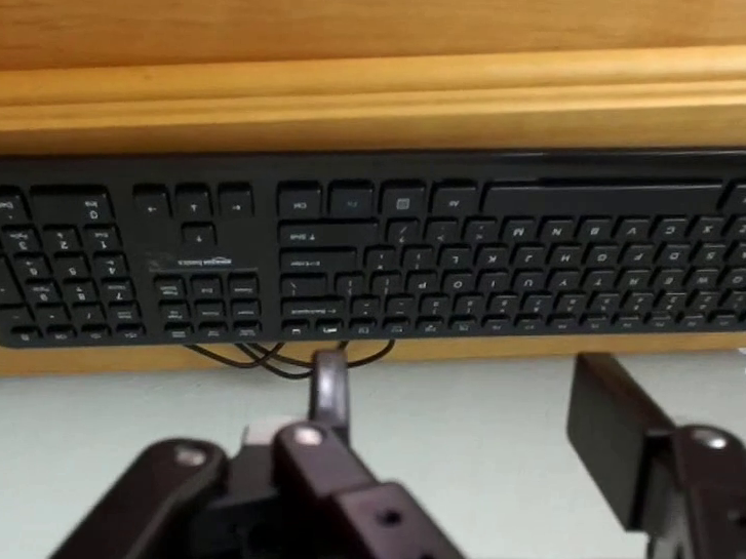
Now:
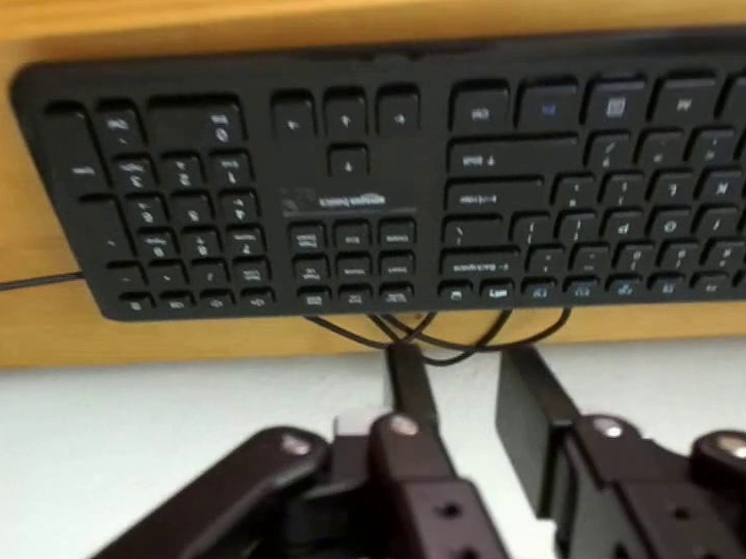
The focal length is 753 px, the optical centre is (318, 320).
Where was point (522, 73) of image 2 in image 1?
[331, 177]
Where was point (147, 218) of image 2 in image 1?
[32, 272]
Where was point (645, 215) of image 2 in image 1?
[439, 276]
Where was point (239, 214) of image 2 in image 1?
[111, 271]
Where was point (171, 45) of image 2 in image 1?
[51, 143]
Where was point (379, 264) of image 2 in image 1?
[231, 307]
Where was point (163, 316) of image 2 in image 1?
[50, 344]
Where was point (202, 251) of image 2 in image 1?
[81, 297]
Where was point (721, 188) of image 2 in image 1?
[492, 258]
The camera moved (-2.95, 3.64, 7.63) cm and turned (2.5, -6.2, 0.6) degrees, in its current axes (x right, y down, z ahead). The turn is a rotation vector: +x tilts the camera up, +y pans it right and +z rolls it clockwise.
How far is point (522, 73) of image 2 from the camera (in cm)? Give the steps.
In image 1: (331, 177)
Lens distortion: small
Corrected for the turn = (331, 177) rotated by (-2.5, 6.2, -0.6) degrees = (411, 209)
Shift in y = 209 - 73 = 136 px
Pixels from centre = 209 - 320 = -111 px
Depth = (focal length × move down - pixels from centre × move ahead) / shift = (753 × 3.64 - (-111) × 7.63) / 136 = (2740.92 - (-846.93)) / 136 = 3587.85 / 136 = 26.4 cm
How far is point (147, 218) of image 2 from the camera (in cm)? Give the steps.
In image 1: (32, 272)
Lens distortion: small
Corrected for the turn = (32, 272) rotated by (-2.5, 6.2, -0.6) degrees = (122, 308)
Shift in y = 308 - 218 = 90 px
Pixels from centre = 308 - 320 = -12 px
Depth = (focal length × move down - pixels from centre × move ahead) / shift = (753 × 3.64 - (-12) × 7.63) / 90 = (2740.92 - (-91.56)) / 90 = 2832.48 / 90 = 31.5 cm
